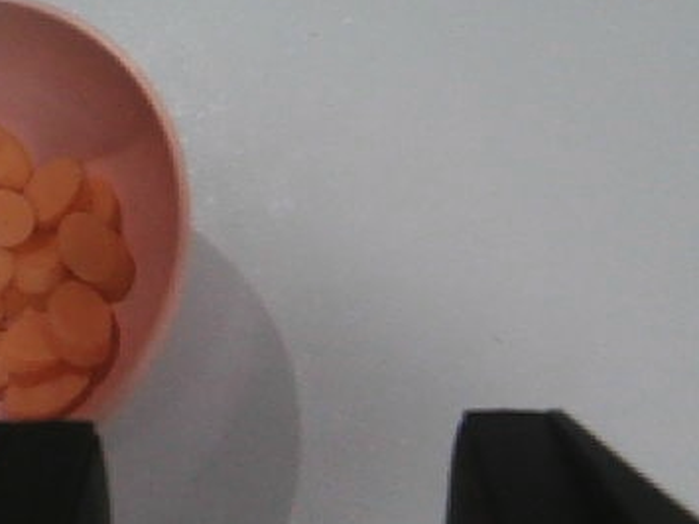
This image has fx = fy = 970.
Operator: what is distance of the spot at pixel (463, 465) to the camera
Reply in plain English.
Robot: Looking through the camera, the spot at pixel (463, 465) is about 11.5 cm away.
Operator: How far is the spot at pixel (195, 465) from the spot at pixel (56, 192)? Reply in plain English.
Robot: Measured in 3D, the distance from the spot at pixel (195, 465) to the spot at pixel (56, 192) is 8.8 cm.
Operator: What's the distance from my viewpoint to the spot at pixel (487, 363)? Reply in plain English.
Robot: The distance from the camera to the spot at pixel (487, 363) is 27.7 cm.
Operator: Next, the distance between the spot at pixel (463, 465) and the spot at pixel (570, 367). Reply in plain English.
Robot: As the crow flies, the spot at pixel (463, 465) to the spot at pixel (570, 367) is 16.8 cm.
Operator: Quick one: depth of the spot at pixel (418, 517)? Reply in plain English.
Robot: From the lens, the spot at pixel (418, 517) is about 26.4 cm away.
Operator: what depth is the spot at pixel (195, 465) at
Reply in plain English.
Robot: Measured from the camera, the spot at pixel (195, 465) is 26.8 cm away.
